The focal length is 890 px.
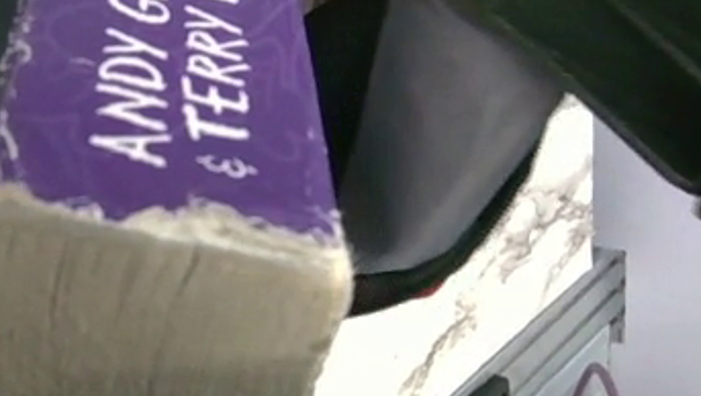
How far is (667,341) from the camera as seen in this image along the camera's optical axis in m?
0.83

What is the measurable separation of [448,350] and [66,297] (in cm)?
56.7

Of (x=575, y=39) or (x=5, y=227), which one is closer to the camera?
(x=5, y=227)

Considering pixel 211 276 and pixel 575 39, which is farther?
pixel 575 39

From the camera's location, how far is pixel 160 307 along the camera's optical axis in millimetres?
55

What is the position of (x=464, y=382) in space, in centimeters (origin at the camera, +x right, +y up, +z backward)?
(7.7, -12.9, -63.4)

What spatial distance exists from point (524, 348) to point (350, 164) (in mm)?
464

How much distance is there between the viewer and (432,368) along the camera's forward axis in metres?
0.59

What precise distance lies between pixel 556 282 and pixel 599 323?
0.10 m

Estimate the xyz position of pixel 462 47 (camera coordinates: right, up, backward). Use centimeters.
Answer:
(2.9, 4.0, -24.9)

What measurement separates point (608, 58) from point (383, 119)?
65mm

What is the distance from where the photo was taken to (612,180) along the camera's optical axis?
805mm

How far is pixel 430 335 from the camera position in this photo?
583mm

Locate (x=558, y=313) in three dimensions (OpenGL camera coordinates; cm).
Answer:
(16.4, -9.4, -74.9)

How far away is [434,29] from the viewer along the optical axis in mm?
251

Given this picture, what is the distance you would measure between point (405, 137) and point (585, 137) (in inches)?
20.08

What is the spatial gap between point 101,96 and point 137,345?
1.9 cm

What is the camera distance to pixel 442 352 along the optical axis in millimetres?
600

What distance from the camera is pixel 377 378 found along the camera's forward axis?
1.762 feet

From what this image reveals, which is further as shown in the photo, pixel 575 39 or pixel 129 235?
pixel 575 39

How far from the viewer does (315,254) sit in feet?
0.19
